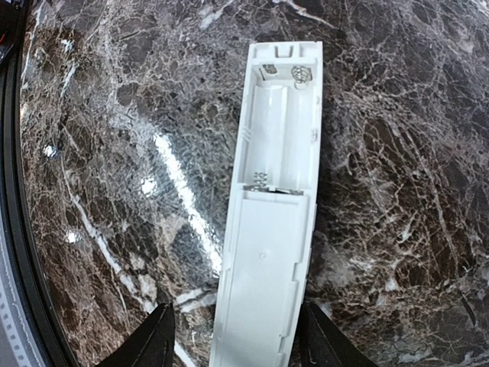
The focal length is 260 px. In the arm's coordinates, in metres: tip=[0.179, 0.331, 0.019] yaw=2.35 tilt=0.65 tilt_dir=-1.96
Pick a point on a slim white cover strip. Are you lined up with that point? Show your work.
Slim white cover strip: pixel (273, 185)
Going straight down, the gripper lands at: (238, 317)
Error right in the picture ≈ 0.015 m
Error up in the picture ≈ 0.051 m
Picture right, in the arm's axes = (cos(yaw), sin(yaw)) = (cos(2.35), sin(2.35)) = (-0.703, 0.711)
Picture up, in the arm's axes = (-sin(yaw), cos(yaw)) = (-0.711, -0.703)
Move = error right × picture right + error up × picture up = 0.015 × (-0.703, 0.711) + 0.051 × (-0.711, -0.703) = (-0.047, -0.025) m
New position = tip + move = (0.179, 0.331) + (-0.047, -0.025) = (0.132, 0.306) m
Length of the move = √((-0.047)² + (-0.025)²) = 0.053 m
Lined up (within 0.02 m)? 0.053 ≥ 0.02, so no
